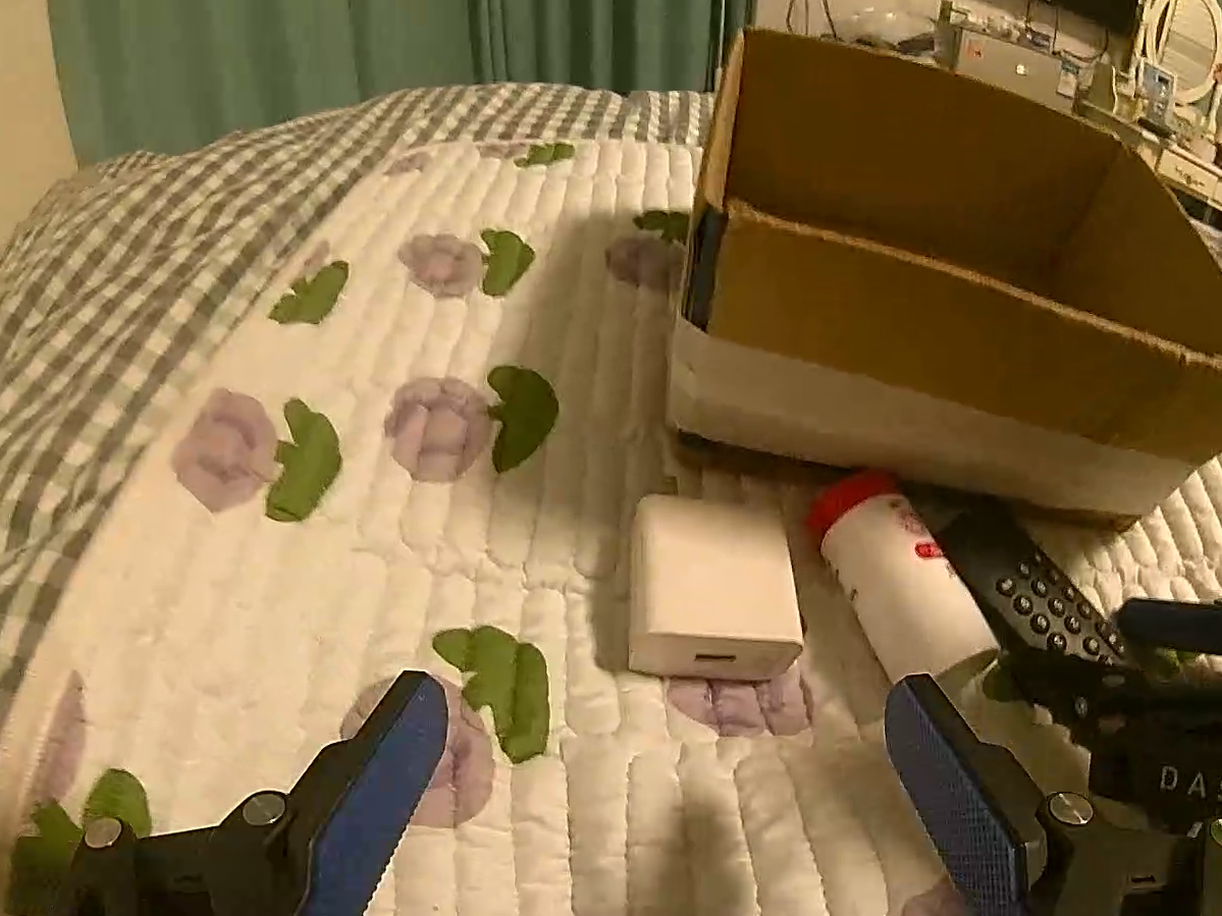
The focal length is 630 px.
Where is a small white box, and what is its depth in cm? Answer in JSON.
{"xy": [713, 584], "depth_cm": 18.3}
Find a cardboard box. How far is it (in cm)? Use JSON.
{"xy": [940, 275], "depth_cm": 14.1}
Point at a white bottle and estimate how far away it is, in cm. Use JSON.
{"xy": [922, 621], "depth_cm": 17.5}
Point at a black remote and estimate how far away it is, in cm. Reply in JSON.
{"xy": [1019, 588], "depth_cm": 19.7}
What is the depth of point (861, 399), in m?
0.184
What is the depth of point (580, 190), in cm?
32.6
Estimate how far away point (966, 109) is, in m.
0.243
